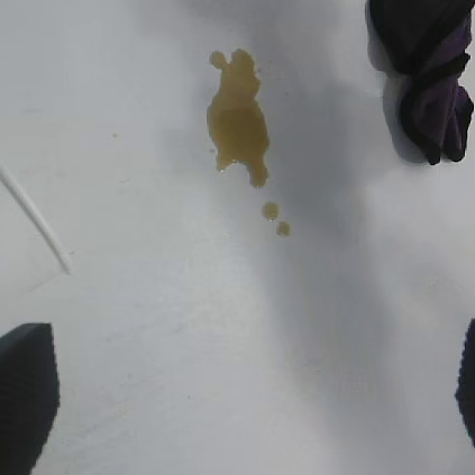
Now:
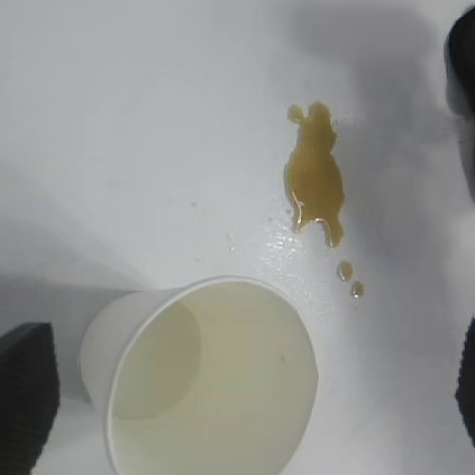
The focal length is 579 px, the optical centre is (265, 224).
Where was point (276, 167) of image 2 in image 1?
[199, 109]
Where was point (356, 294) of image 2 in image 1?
[282, 234]
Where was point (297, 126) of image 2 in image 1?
[219, 71]
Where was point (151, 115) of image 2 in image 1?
[71, 50]
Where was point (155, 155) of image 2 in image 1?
[76, 88]
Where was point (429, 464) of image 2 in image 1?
[357, 400]
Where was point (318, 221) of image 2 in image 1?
[241, 163]
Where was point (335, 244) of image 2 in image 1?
[259, 185]
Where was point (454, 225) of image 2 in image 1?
[379, 175]
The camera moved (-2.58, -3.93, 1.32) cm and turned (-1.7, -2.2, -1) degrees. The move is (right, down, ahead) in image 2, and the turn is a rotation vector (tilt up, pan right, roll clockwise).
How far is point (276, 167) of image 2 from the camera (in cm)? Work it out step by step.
In image 1: (199, 109)
Lens distortion: small
Corrected for the turn = (199, 109) rotated by (1.7, 2.2, 1) degrees = (223, 91)
Disparity in y = 91 - 167 = -76 px
Pixels from centre = 91 - 224 = -133 px
Depth = (focal length * move down - pixels from centre * move ahead) / disparity = (579 * (-3.93) - (-133) * 1.32) / (-76) = (-2275.47 - (-175.56)) / (-76) = -2099.91 / (-76) = 27.6 cm
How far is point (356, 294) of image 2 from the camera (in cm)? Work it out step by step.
In image 1: (282, 234)
Lens distortion: small
Corrected for the turn = (282, 234) rotated by (1.7, 2.2, 1) degrees = (304, 217)
Disparity in y = 217 - 294 = -77 px
Pixels from centre = 217 - 224 = -7 px
Depth = (focal length * move down - pixels from centre * move ahead) / disparity = (579 * (-3.93) - (-7) * 1.32) / (-77) = (-2275.47 - (-9.24)) / (-77) = -2266.23 / (-77) = 29.4 cm
